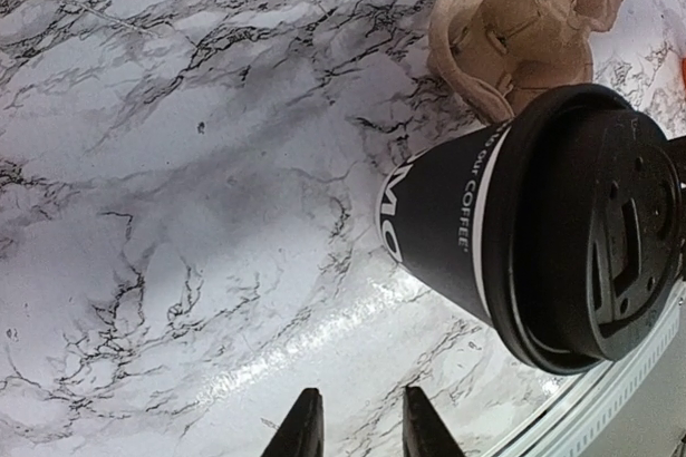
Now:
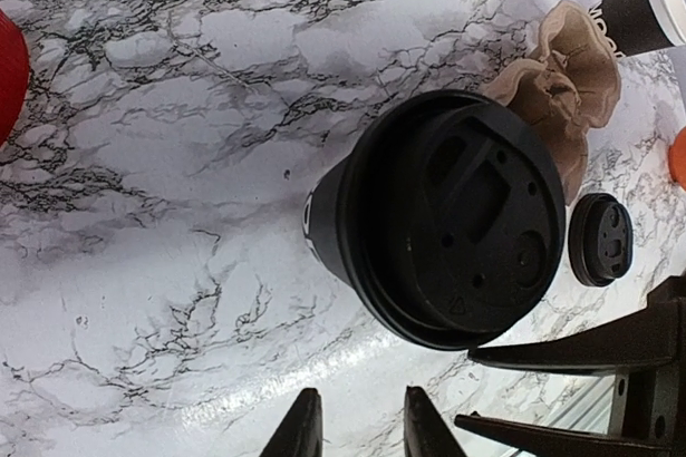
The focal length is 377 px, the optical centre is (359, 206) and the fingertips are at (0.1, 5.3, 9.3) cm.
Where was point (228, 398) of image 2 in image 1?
[177, 401]
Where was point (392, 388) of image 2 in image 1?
[372, 372]
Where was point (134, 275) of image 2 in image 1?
[50, 276]
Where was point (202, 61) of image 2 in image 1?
[92, 15]
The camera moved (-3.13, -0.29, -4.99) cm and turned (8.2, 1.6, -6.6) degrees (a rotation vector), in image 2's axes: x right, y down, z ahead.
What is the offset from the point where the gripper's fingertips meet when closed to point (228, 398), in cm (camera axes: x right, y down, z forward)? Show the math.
Match in image 1: (177, 401)
Lens distortion: too large to triangulate
Estimated depth ≈ 18.8 cm
Right of the camera ≈ -7.5 cm
Down from the camera ≈ 11.0 cm
From the fingertips = (right, down, depth) − fingertips = (-7.5, 11.0, 18.8) − (0.1, 5.3, 9.3) = (-7.6, 5.7, 9.5) cm
Between the fingers? no
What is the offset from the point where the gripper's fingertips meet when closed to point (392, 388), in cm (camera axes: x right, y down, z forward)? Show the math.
Match in image 1: (372, 372)
Lens distortion: large, but it mostly cancels out here
Corrected for the turn = (372, 372) rotated by (-8.2, -1.6, 6.6) degrees = (338, 441)
Parallax in x = 338 − 392 = -54 px
Pixels from centre = 338 − 359 = -21 px
Depth = (focal length × move right − pixels from centre × move ahead) / parallax = (377 × (-3.13) − (-21) × (-4.99)) / (-54) = (-1180.01 − 104.79) / (-54) = -1284.8 / (-54) = 23.8 cm
Right of the camera ≈ 2.2 cm
Down from the camera ≈ 12.5 cm
From the fingertips = (right, down, depth) − fingertips = (2.2, 12.5, 23.8) − (0.1, 5.3, 9.3) = (2.1, 7.2, 14.5) cm
Between the fingers? no
